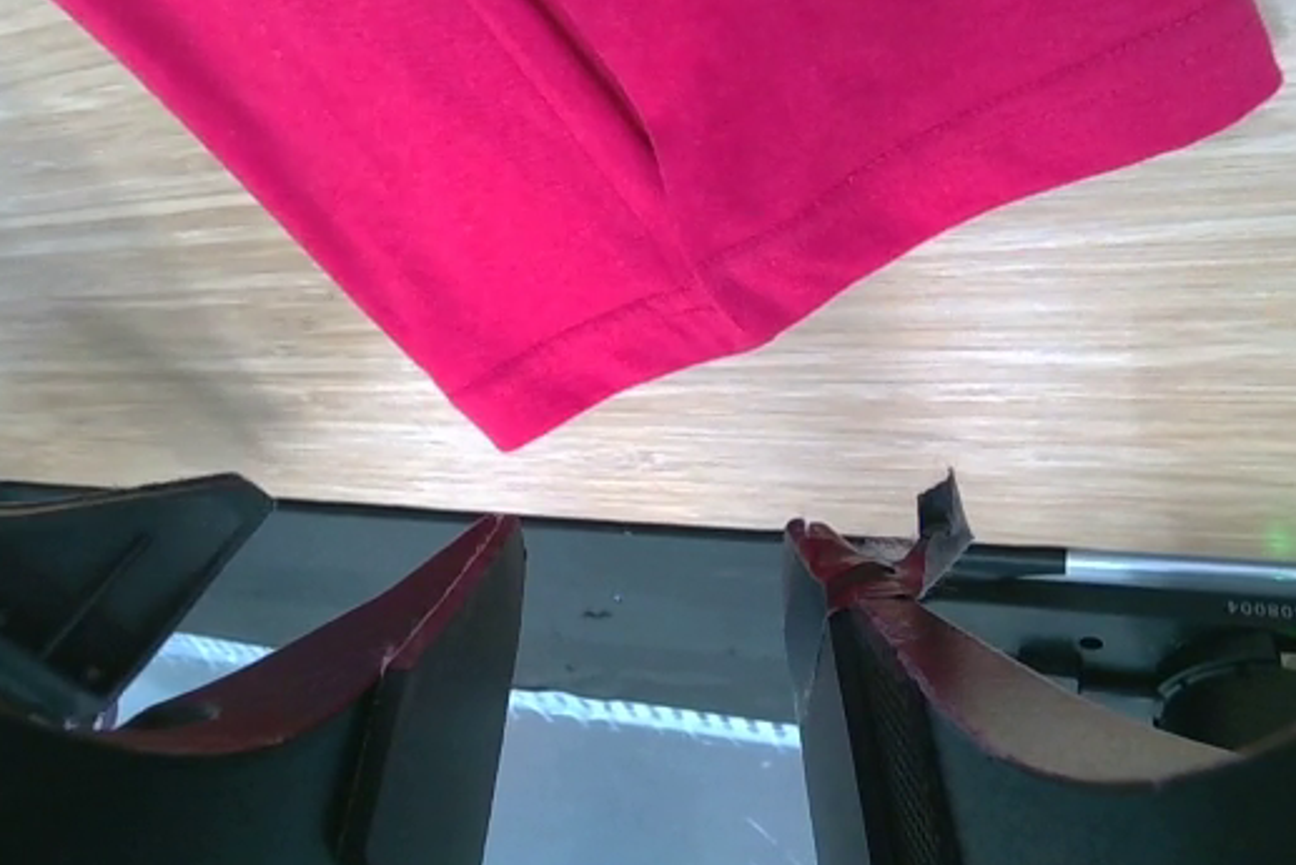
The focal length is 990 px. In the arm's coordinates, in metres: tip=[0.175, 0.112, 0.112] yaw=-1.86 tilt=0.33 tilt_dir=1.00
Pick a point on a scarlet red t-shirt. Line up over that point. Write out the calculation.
Scarlet red t-shirt: pixel (595, 86)
Going straight down, the gripper lands at: (791, 207)
Gap right in the picture: about -0.047 m
Gap up in the picture: about 0.017 m
Picture right, in the arm's axes = (cos(yaw), sin(yaw)) = (cos(-1.86), sin(-1.86)) = (-0.285, -0.958)
Picture up, in the arm's axes = (-sin(yaw), cos(yaw)) = (0.958, -0.285)
Move = gap right * picture right + gap up * picture up = -0.047 * (-0.285, -0.958) + 0.017 * (0.958, -0.285) = (0.030, 0.040) m
Target = tip + move = (0.175, 0.112) + (0.030, 0.040) = (0.205, 0.152) m
Length of the move = sqrt(0.030^2 + 0.040^2) = 0.050 m
Already lined up (within 0.02 m)? 0.050 >= 0.02, so no
